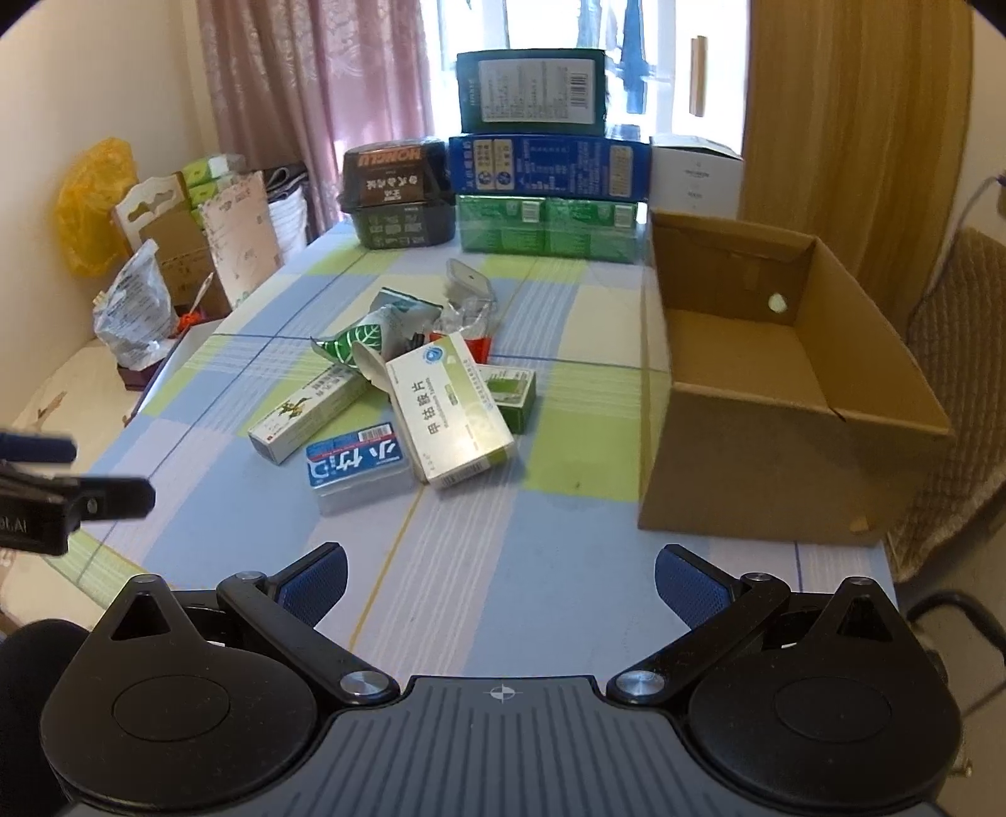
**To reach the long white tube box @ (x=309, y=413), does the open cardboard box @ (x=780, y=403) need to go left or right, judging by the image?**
left

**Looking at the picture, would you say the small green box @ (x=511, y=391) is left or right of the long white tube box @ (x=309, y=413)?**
right

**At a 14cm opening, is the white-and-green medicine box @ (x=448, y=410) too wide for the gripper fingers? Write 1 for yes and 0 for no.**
0

